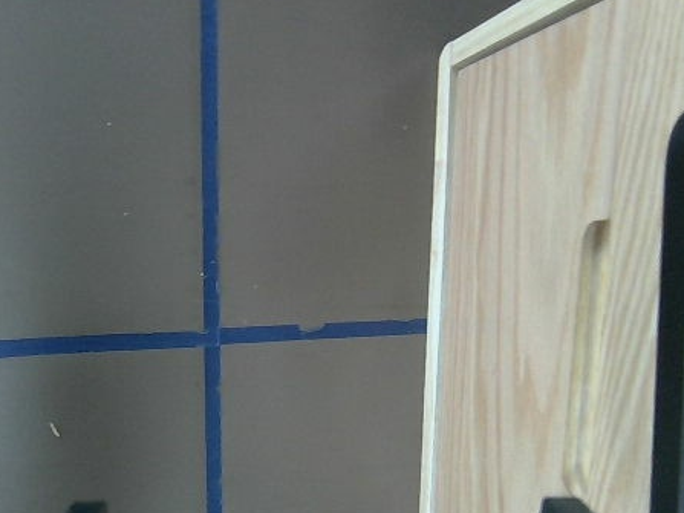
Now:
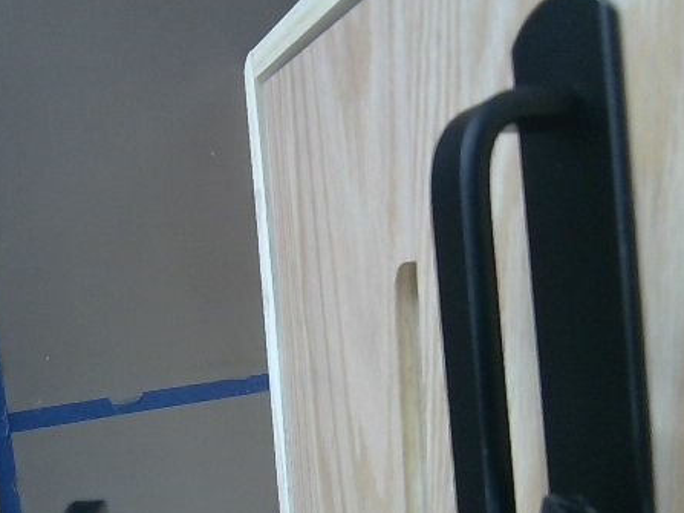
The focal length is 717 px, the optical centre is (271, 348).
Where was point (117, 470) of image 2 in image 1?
[298, 385]
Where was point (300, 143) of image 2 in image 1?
[494, 123]
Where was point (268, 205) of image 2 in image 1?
[448, 175]
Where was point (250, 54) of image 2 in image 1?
[449, 45]
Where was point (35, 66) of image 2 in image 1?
[273, 44]
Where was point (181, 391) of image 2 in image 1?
[356, 325]
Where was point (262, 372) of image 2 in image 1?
[422, 317]
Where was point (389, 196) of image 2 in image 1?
[587, 169]
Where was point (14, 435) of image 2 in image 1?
[223, 347]
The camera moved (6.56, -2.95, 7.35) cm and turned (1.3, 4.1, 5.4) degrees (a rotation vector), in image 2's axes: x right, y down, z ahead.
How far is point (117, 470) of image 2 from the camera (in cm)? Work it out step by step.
Match in image 1: (298, 385)
Lens distortion: small
With the camera's turn undone = (298, 385) rotated by (-1.3, -4.1, -5.4) degrees = (251, 401)
Parallax in x = 251 - 117 = 134 px
Pixels from centre = 251 - 271 = -20 px
Depth = (focal length * move right - pixels from centre * move ahead) / parallax = (717 * 6.56 - (-20) * 7.35) / 134 = (4703.52 - (-147)) / 134 = 4850.52 / 134 = 36.2 cm
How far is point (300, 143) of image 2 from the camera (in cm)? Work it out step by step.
Match in image 1: (494, 123)
Lens distortion: small
With the camera's turn undone = (494, 123) rotated by (-1.3, -4.1, -5.4) degrees = (417, 128)
Parallax in x = 417 - 300 = 117 px
Pixels from centre = 417 - 271 = 146 px
Depth = (focal length * move right - pixels from centre * move ahead) / parallax = (717 * 6.56 - 146 * 7.35) / 117 = (4703.52 - 1073.1) / 117 = 3630.42 / 117 = 31.0 cm
